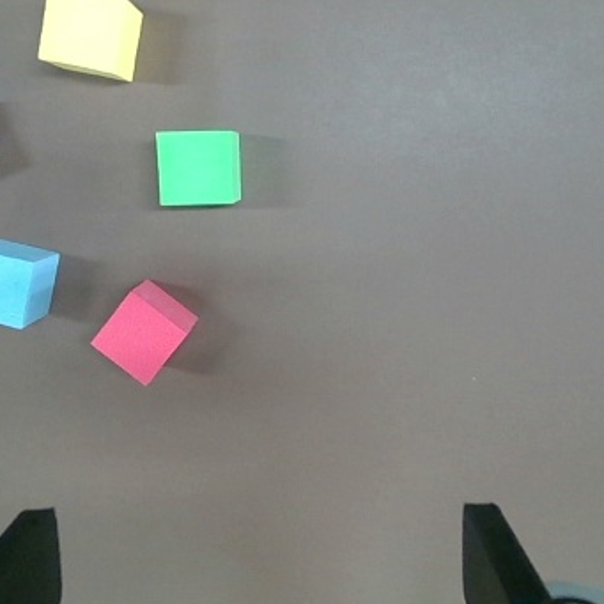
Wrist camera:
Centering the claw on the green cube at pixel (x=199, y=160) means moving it 2.9 inches to the left and 4.0 inches up.
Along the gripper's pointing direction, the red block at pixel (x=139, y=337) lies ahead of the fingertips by 16.3 inches.
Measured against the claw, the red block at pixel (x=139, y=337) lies left.
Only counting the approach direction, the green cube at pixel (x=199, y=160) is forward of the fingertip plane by 16.2 inches.
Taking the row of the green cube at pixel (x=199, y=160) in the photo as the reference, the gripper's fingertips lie below it.
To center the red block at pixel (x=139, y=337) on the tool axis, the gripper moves 5.0 inches to the left and 1.8 inches down.
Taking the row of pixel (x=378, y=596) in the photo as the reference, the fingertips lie above it.
